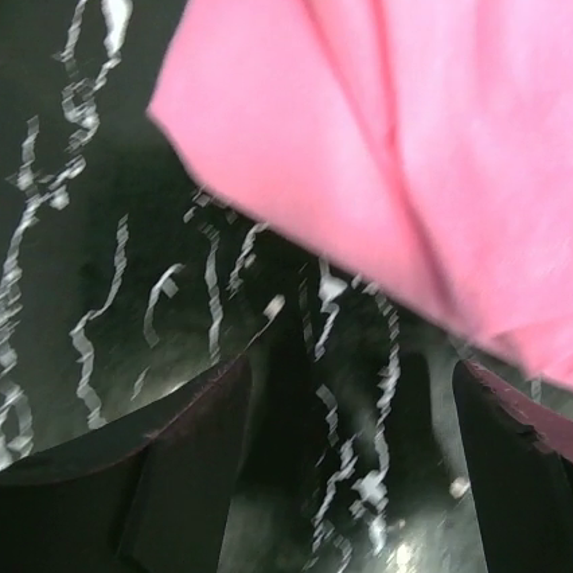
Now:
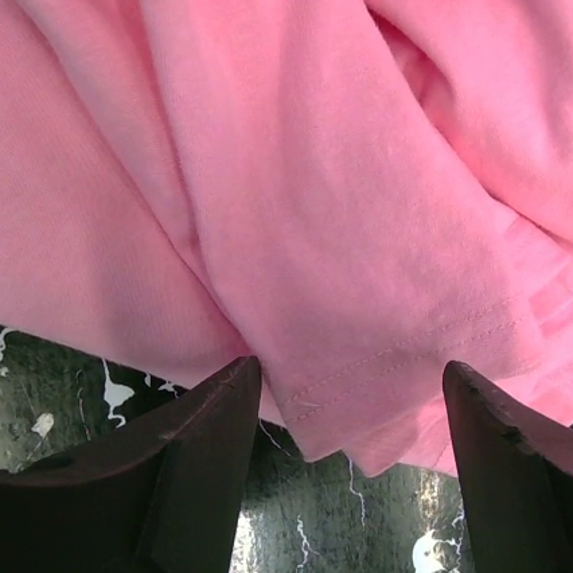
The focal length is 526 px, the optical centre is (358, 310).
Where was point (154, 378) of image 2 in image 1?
[360, 278]
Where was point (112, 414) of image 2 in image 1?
[325, 307]
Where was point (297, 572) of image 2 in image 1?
hidden
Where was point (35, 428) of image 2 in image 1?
[265, 311]
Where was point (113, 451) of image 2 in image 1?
on the gripper
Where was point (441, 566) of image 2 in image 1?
out of view
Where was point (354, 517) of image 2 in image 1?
hidden
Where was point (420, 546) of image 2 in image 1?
out of view
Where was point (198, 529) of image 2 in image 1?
on the gripper
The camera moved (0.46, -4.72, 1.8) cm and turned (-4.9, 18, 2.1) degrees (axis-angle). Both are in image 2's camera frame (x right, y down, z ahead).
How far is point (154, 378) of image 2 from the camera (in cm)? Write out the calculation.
Match in image 1: (360, 278)
Lens distortion: small
Without the rotation = (360, 278) rotated by (4.9, -18, -2.1) degrees = (186, 232)
Shift in y = 232 - 378 = -146 px
Pixels from centre = 232 - 310 = -78 px
Depth = (focal length * move down - pixels from centre * move ahead) / shift = (526 * (-4.72) - (-78) * 1.8) / (-146) = (-2482.72 - (-140.4)) / (-146) = -2342.32 / (-146) = 16.0 cm
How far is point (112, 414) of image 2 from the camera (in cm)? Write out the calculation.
Match in image 1: (325, 307)
Lens distortion: small
Without the rotation = (325, 307) rotated by (4.9, -18, -2.1) degrees = (148, 264)
Shift in y = 264 - 414 = -150 px
Pixels from centre = 264 - 310 = -46 px
Depth = (focal length * move down - pixels from centre * move ahead) / shift = (526 * (-4.72) - (-46) * 1.8) / (-150) = (-2482.72 - (-82.8)) / (-150) = -2399.92 / (-150) = 16.0 cm
